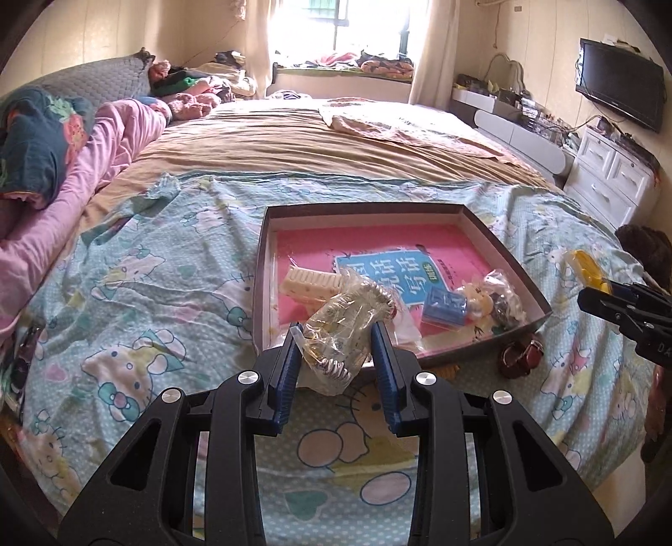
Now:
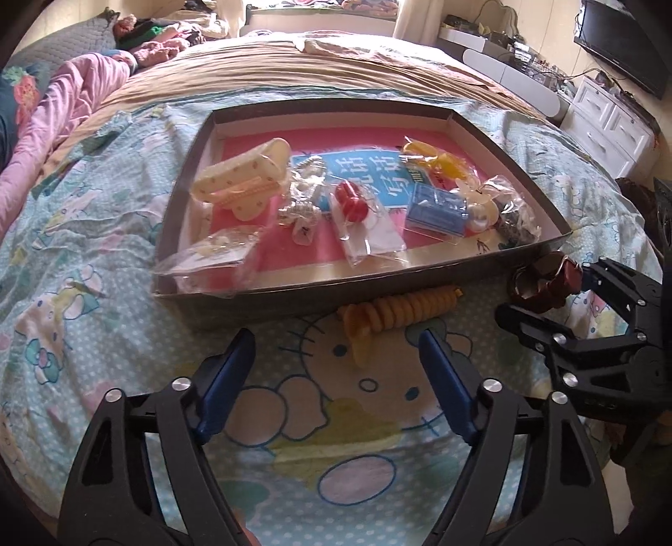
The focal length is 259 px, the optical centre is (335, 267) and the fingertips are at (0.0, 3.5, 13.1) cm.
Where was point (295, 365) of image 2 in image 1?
[347, 416]
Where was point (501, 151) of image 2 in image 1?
[501, 245]
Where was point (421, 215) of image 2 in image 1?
[434, 313]
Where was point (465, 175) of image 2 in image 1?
[470, 270]
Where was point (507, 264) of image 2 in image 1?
[497, 343]
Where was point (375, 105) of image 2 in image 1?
[401, 207]
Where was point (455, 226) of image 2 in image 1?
[457, 320]
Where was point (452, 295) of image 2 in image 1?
[452, 370]
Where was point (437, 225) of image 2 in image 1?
[445, 319]
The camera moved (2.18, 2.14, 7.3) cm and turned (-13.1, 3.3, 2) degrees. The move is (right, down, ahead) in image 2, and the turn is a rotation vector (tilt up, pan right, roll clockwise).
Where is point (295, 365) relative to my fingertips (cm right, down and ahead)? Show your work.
Same point in image 1: (347, 416)
Lens distortion: too large to triangulate
Depth by eye ≈ 12.1 cm
Right of the camera ≈ -2.0 cm
Down from the camera ≈ 4.8 cm
Offset = (right, down, depth) − fingertips = (-2.0, 4.8, 12.1) − (0.0, 3.5, 13.1) = (-2.0, 1.3, -1.0) cm
Is that point where the fingertips would close? maybe
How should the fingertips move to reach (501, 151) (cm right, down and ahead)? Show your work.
Same point in image 1: (501, 245)
Lens distortion: too large to triangulate
Depth by eye ≈ 22.0 cm
Right of the camera ≈ 18.1 cm
Down from the camera ≈ -12.7 cm
Offset = (right, down, depth) − fingertips = (18.1, -12.7, 22.0) − (0.0, 3.5, 13.1) = (18.1, -16.2, 8.9) cm
Is that point where the fingertips would close? no
